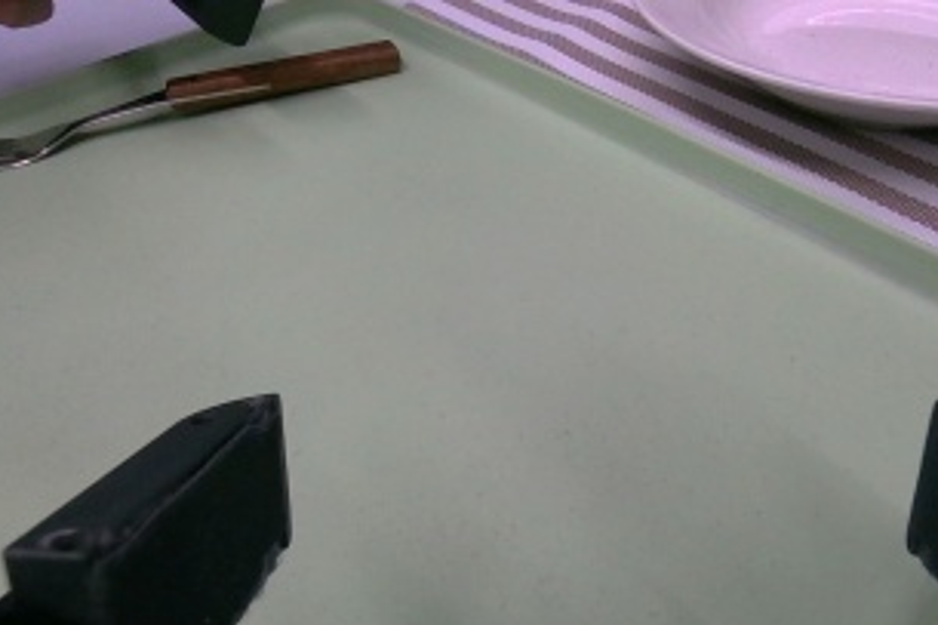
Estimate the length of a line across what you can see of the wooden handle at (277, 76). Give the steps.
Real size: about 9.7 cm
Endpoints: (171, 98), (397, 53)
Apparent size = sqrt((397 - 171)^2 + (98 - 53)^2) = 230 px
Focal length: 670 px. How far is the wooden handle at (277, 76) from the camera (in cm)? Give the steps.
Distance from the camera = focal length * real size / apparent size = 670 * 9.7 / 230 = 28.3 cm
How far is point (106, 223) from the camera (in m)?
0.237
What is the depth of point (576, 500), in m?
0.150
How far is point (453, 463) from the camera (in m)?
0.159
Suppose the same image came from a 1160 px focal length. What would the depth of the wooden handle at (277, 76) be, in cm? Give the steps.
Distance from the camera = focal length * real size / apparent size = 1160 * 9.7 / 230 = 48.9 cm
